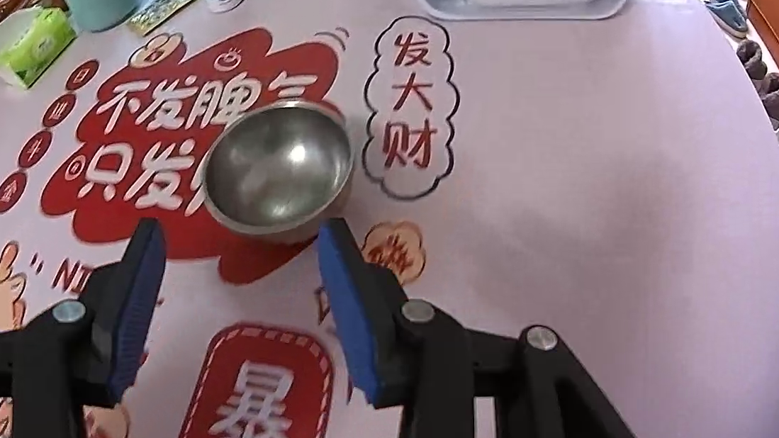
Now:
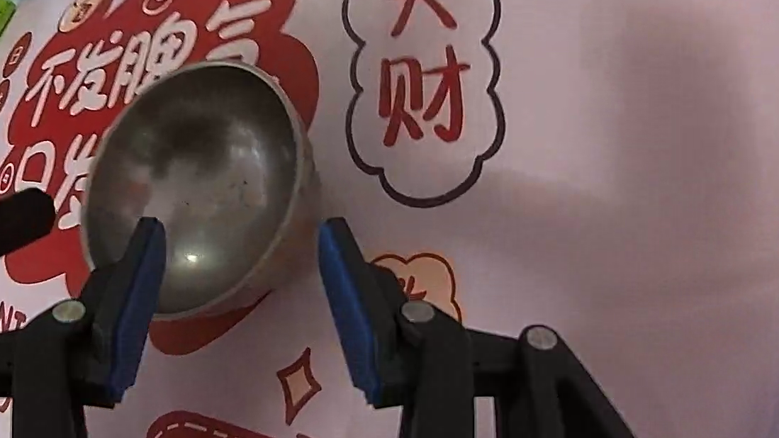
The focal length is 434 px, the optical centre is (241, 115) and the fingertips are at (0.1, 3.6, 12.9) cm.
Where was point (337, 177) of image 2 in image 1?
[355, 181]
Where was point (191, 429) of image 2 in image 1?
[247, 335]
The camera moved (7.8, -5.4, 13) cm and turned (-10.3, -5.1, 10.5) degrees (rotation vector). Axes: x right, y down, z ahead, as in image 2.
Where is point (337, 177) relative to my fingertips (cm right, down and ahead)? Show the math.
Match in image 1: (355, 181)
Lens distortion: small
Corrected for the turn = (355, 181) rotated by (10.3, 5.1, -10.5) degrees = (400, 78)
Parallax in y = 78 - 177 = -99 px
Pixels from centre = 78 - 115 = -37 px
Depth = (focal length × move down - pixels from centre × move ahead) / parallax = (434 × (-5.4) - (-37) × 13) / (-99) = (-2343.6 - (-481)) / (-99) = -1862.6 / (-99) = 18.8 cm
Right of the camera = (x - centre x) × depth / focal length = (337 - 241) × 18.8 / 434 = 4.2 cm
Down from the camera = (y - centre y) × depth / focal length = (177 - 115) × 18.8 / 434 = 2.7 cm
Offset = (right, down, depth) - fingertips = (4.2, 2.7, 18.8) - (0.1, 3.6, 12.9) = (4.1, -0.9, 5.9) cm
Would closing now pinch that exact spot? no
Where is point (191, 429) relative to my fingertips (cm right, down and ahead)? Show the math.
Match in image 1: (247, 335)
Lens distortion: too large to triangulate
Depth ≈ 16.8 cm
Right of the camera ≈ -2.4 cm
Down from the camera ≈ 15.1 cm
Offset = (right, down, depth) - fingertips = (-2.4, 15.1, 16.8) - (0.1, 3.6, 12.9) = (-2.5, 11.5, 3.9) cm
Would closing now pinch that exact spot? no
